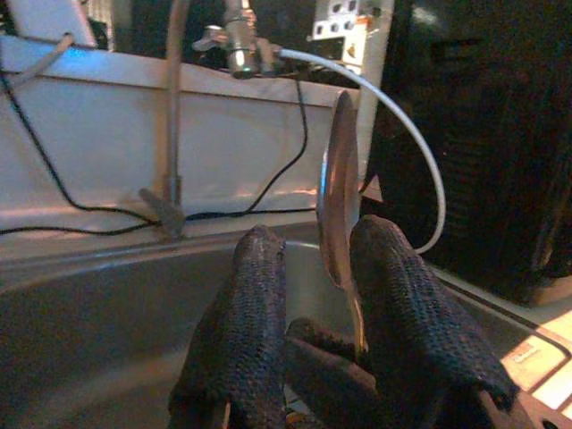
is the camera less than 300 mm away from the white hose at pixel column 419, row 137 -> No
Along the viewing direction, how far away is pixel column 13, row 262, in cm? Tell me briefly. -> Pixel column 13, row 262 sits 37.8 cm from the camera.
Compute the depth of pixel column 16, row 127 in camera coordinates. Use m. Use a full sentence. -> The range from the camera to pixel column 16, row 127 is 0.380 m.
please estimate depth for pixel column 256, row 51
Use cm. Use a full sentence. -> The camera sees pixel column 256, row 51 at a depth of 29.8 cm.
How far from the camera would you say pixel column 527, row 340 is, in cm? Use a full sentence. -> Along the camera's viewing axis, pixel column 527, row 340 is 37.8 cm out.
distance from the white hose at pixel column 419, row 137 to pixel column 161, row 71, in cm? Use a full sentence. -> The actual distance between the white hose at pixel column 419, row 137 and pixel column 161, row 71 is close to 31.1 cm.
